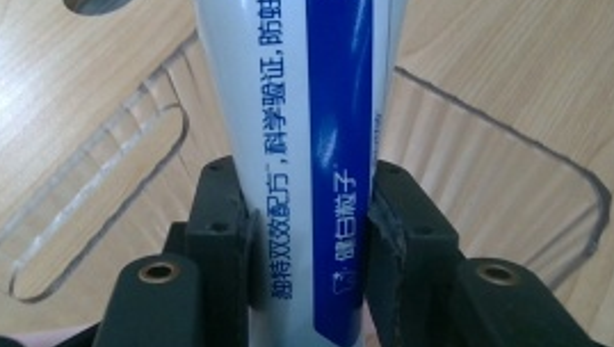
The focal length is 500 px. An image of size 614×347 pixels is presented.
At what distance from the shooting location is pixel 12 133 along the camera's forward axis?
0.793 feet

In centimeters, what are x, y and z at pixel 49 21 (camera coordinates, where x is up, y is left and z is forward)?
(8.9, 15.1, 28.4)

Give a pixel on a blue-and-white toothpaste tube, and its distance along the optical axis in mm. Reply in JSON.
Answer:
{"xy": [316, 160], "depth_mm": 85}

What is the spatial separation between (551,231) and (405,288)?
153 mm

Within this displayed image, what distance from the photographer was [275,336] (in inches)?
3.45

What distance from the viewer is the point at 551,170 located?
0.225 m

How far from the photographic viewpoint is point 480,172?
22.5 centimetres

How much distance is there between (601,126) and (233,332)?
0.218m

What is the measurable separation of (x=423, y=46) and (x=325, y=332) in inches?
8.18

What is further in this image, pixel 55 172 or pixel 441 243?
pixel 55 172

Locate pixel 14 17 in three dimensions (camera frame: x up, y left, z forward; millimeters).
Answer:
(93, 174, 287)

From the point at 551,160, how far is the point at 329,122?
0.581ft

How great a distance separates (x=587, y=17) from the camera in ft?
0.895

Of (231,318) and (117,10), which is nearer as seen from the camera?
(231,318)

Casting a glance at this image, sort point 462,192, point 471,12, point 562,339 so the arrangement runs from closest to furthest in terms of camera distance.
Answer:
1. point 562,339
2. point 462,192
3. point 471,12

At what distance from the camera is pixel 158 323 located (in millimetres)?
61

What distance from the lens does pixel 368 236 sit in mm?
92

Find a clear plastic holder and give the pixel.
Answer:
(516, 160)

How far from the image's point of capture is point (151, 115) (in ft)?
0.806
